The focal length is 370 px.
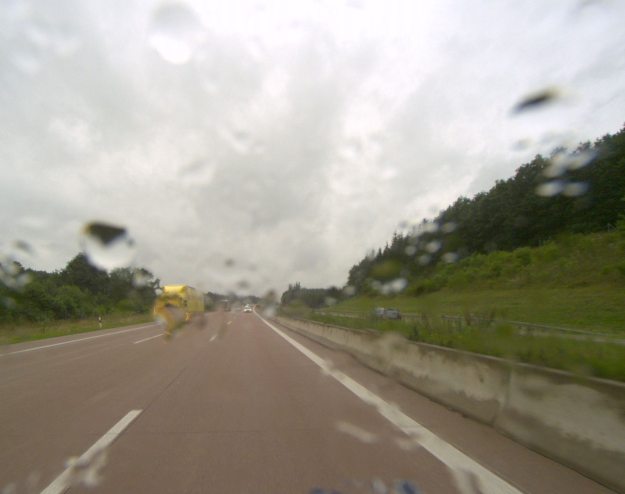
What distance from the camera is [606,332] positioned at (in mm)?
29610

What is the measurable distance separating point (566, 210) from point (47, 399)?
78955mm

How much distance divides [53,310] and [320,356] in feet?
157

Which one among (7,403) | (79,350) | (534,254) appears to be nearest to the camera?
(7,403)

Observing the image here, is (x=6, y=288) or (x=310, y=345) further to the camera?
(x=6, y=288)

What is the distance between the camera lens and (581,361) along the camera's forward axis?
18.2 ft

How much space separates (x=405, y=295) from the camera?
8071 cm

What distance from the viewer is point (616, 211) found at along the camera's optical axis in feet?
207

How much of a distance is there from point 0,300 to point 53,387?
1410 inches

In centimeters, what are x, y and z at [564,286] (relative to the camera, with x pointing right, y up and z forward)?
(2480, -455, 4355)

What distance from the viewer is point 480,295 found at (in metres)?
55.2

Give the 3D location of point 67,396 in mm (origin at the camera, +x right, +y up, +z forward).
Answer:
(-4781, -2855, 6169)

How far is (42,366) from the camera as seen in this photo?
9.65 meters

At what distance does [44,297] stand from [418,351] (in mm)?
48831

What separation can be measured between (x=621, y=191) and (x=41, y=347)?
71.9 metres

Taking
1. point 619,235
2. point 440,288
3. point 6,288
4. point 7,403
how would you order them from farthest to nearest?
point 440,288 > point 619,235 > point 6,288 > point 7,403

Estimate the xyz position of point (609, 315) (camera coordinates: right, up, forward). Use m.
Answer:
(21.55, -5.54, 32.32)

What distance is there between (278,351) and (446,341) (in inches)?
275

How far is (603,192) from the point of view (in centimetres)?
6348

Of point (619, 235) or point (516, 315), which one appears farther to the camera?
point (619, 235)

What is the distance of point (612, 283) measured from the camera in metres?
39.1

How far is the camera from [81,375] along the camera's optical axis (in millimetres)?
8261

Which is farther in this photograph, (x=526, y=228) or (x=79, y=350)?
(x=526, y=228)
